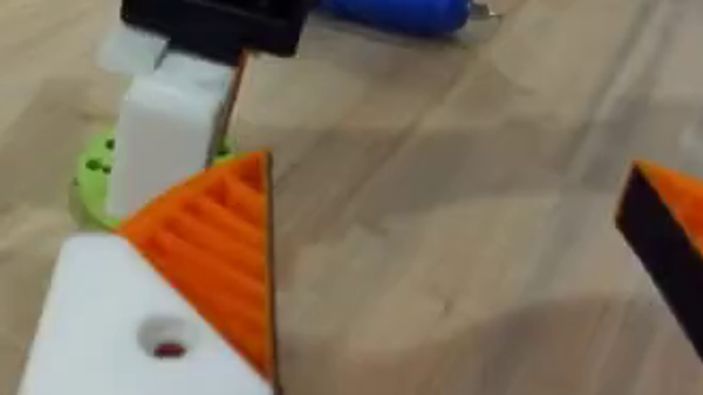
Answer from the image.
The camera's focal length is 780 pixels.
larger camera distance point 169,253 or point 503,278 ... point 503,278
larger camera distance point 208,22 or point 255,214 ... point 208,22
larger camera distance point 150,391 or point 550,116 ... point 550,116
depth at point 577,1 ... 63.7cm
direct distance point 169,253–point 503,278 ... 26.3cm
3D distance between point 255,214 and point 550,116 ... 37.0cm
3D dist point 577,1 to point 208,22 ... 44.8cm
